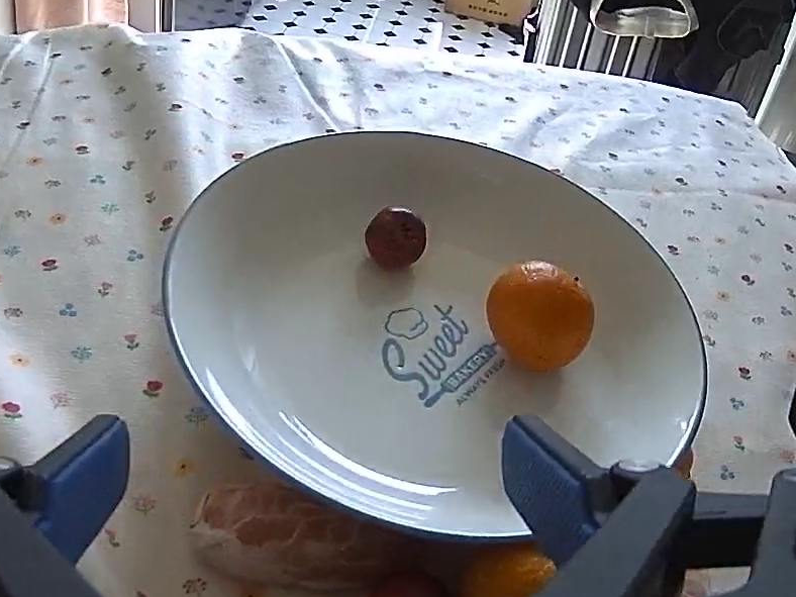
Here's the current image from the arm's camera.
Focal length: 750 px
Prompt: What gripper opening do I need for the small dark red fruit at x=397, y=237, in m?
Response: 0.026 m

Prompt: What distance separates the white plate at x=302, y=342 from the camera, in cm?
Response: 28.2 cm

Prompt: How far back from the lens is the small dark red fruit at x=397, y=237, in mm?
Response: 316 mm

